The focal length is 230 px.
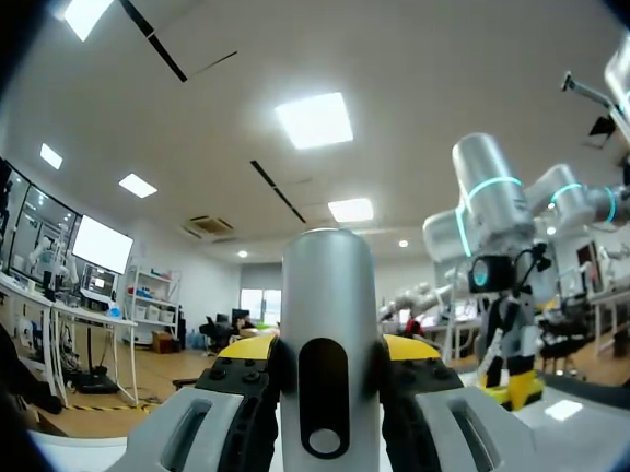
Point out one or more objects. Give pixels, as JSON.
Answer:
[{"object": "probe", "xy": [328, 372]}]

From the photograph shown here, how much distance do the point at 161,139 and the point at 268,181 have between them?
1.521 meters

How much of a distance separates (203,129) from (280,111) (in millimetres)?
895

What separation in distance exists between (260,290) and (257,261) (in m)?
0.730

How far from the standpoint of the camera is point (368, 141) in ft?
7.309

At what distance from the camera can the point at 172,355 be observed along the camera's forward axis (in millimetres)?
3195

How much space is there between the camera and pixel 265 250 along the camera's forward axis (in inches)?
202.84

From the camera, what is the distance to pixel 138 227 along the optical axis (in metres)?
3.771

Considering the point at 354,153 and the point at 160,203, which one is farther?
the point at 160,203

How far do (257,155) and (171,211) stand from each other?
2.391 metres

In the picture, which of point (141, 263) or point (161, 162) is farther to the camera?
point (141, 263)

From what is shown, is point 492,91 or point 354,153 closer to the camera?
point 492,91

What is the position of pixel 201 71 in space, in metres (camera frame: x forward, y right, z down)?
(1.396, -0.976, -1.358)

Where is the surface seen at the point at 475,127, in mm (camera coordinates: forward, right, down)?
(1760, 1612, -1132)

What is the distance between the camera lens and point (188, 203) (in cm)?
345.1

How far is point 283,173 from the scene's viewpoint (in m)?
2.784

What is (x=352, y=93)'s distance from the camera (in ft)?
5.538

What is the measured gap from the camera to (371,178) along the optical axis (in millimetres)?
2817
